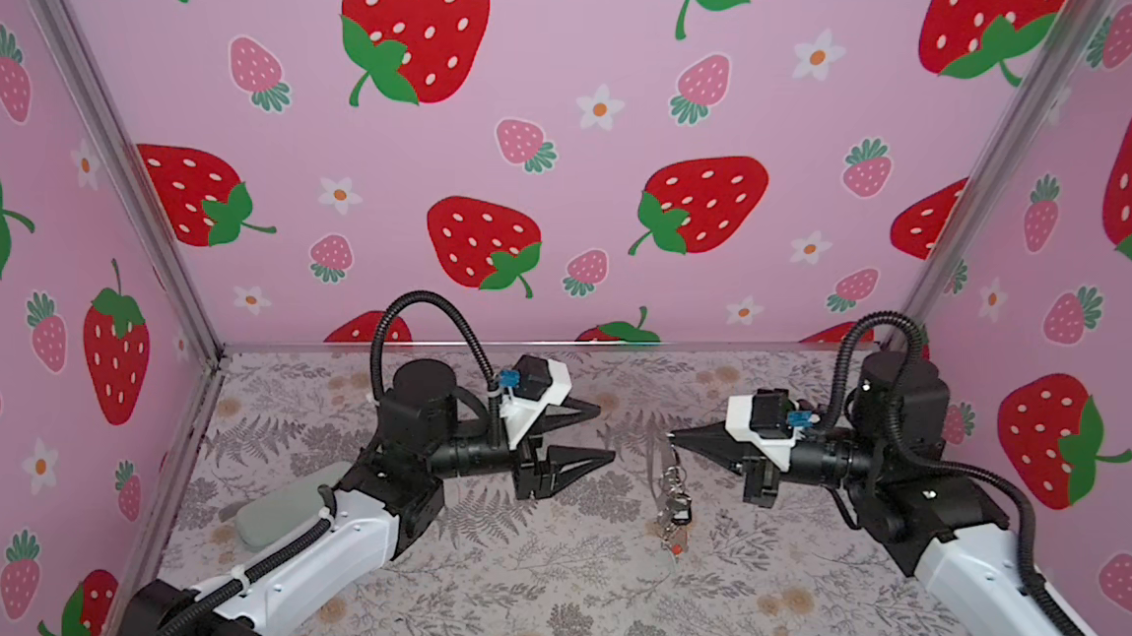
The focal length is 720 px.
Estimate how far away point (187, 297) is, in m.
1.165
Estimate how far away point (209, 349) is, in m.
1.248
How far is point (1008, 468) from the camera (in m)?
0.988
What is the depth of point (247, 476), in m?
1.074
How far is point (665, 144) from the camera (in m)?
1.004
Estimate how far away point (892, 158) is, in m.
1.016
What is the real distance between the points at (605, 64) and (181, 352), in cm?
81.0
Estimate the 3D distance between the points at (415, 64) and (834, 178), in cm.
61.0
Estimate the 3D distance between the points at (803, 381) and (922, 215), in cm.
30.3
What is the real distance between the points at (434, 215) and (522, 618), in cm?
60.4
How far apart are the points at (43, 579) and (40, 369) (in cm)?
24.5
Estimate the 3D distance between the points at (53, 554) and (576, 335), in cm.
83.6
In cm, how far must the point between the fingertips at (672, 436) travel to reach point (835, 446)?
14.5
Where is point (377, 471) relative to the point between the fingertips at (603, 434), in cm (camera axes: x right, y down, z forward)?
-21.8, 3.2, -7.7
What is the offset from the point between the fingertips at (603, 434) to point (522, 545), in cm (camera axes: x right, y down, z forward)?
-8.1, 16.2, 26.1
